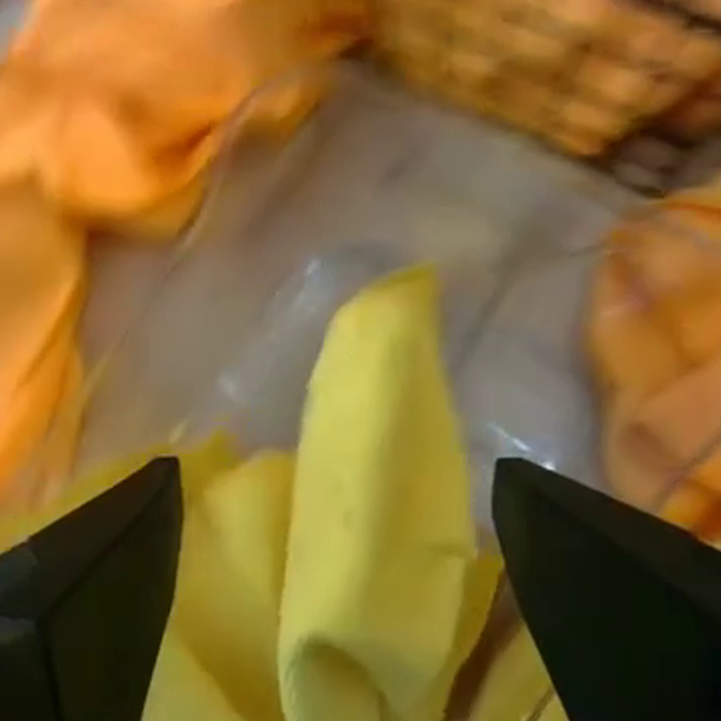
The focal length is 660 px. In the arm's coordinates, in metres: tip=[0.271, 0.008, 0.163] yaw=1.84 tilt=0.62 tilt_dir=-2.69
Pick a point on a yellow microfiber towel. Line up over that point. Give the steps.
Yellow microfiber towel: at (337, 578)
Spot straight below the gripper: (357, 512)
Error right in the image ≈ -0.006 m
Error up in the image ≈ -0.018 m
Image right, in the arm's axes = (cos(yaw), sin(yaw)) = (cos(1.84), sin(1.84)) = (-0.266, 0.964)
Image up, in the arm's axes = (-sin(yaw), cos(yaw)) = (-0.964, -0.266)
Move = error right × image right + error up × image up = -0.006 × (-0.266, 0.964) + (-0.018) × (-0.964, -0.266) = (0.019, -0.001) m
Target = tip + move = (0.271, 0.008) + (0.019, -0.001) = (0.290, 0.007) m
Distance to move = √(0.019² + (-0.001)²) = 0.019 m
Lined up before moving (within 0.02 m)? 0.019 < 0.02, so yes
